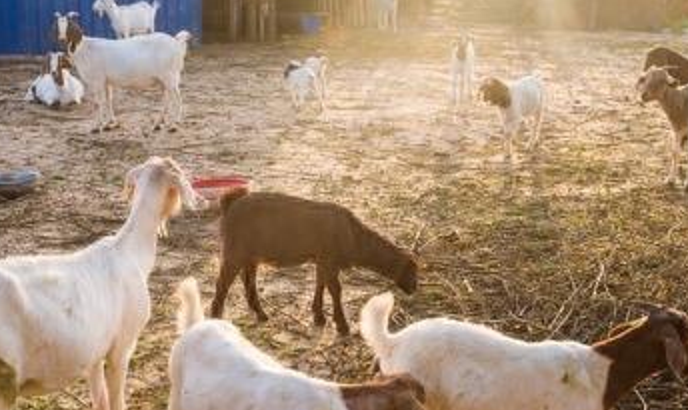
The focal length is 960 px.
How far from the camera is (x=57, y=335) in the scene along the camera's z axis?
3914 millimetres

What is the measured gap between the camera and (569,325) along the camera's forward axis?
6181 mm

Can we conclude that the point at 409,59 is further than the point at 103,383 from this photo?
Yes

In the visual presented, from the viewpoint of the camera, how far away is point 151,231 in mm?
4803

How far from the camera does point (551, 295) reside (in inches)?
261

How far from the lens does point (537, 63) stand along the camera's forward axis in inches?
774

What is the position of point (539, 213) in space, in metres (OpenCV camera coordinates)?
(1.73, 0.07, 8.88)

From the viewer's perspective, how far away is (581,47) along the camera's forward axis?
22.8 metres

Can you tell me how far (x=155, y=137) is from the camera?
1224cm

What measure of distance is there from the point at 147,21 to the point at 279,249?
48.7 ft

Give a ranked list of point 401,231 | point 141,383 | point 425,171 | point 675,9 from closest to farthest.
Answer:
point 141,383, point 401,231, point 425,171, point 675,9

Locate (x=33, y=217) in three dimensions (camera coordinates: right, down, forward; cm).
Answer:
(-281, 11, 846)

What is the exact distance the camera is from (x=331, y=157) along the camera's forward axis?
11.1m

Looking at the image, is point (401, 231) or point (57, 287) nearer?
point (57, 287)

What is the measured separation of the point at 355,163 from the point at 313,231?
4.57 meters

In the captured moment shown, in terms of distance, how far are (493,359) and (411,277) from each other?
2.17 m

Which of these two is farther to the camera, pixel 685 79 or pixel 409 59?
pixel 409 59

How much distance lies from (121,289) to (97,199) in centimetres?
489

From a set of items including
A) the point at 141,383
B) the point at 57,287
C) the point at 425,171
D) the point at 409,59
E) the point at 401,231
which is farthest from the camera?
the point at 409,59

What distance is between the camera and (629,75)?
59.4ft

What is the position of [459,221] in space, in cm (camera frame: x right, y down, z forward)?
(99, 14, 858)

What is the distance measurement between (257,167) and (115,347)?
6134mm

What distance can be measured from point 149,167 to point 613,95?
12208 millimetres
